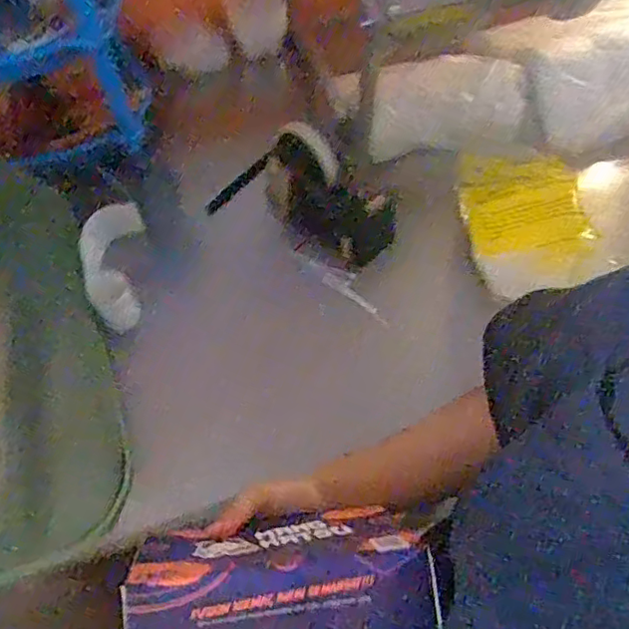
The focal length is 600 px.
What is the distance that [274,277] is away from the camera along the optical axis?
666 mm

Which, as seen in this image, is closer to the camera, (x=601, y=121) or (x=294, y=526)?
(x=294, y=526)

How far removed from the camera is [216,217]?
0.689 meters

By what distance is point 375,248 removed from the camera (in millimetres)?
663

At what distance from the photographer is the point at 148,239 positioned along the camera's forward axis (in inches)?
26.43

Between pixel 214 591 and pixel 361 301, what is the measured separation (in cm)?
38.7

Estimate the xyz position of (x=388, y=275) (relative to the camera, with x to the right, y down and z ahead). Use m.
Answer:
(0.081, -0.043, 0.662)

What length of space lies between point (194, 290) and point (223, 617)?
0.387 metres

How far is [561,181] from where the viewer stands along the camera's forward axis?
72.4cm

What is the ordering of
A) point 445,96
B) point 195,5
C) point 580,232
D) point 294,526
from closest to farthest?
1. point 294,526
2. point 580,232
3. point 445,96
4. point 195,5

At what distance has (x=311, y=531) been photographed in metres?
0.400

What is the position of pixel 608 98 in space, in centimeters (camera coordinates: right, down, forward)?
(35.3, -26.0, 72.4)

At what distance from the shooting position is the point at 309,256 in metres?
0.668

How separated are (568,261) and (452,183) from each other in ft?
0.582

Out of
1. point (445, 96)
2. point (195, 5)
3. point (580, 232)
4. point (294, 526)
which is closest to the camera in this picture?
point (294, 526)

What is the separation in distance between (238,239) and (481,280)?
270 millimetres

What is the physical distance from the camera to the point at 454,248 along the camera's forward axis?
0.655 m

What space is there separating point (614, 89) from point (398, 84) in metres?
0.263

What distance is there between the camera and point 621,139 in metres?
0.754

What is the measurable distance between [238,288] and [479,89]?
37.2 centimetres

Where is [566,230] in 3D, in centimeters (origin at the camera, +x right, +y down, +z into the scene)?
(26.7, -8.9, 63.9)

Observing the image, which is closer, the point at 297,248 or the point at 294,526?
the point at 294,526
